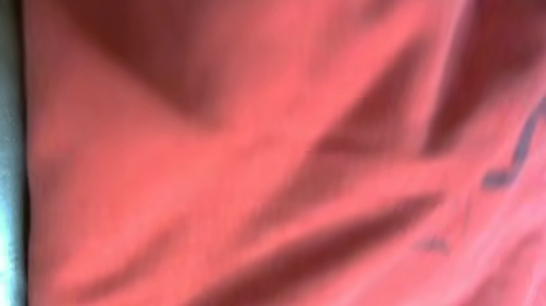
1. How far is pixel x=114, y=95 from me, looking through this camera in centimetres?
15.0cm
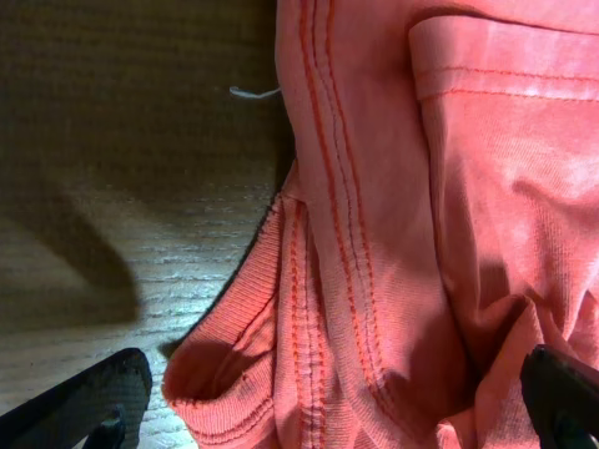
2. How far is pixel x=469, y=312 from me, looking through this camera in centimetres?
11.0cm
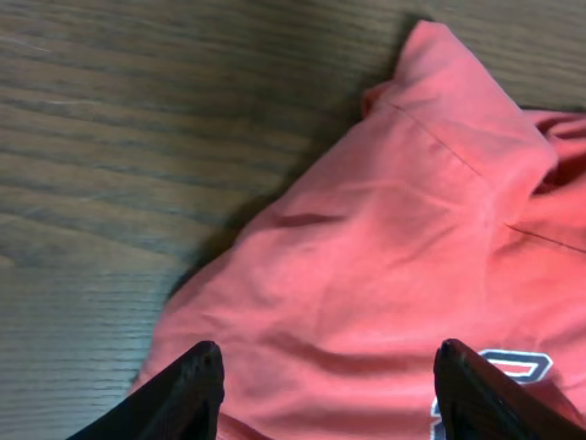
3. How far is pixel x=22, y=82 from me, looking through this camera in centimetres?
17.2cm
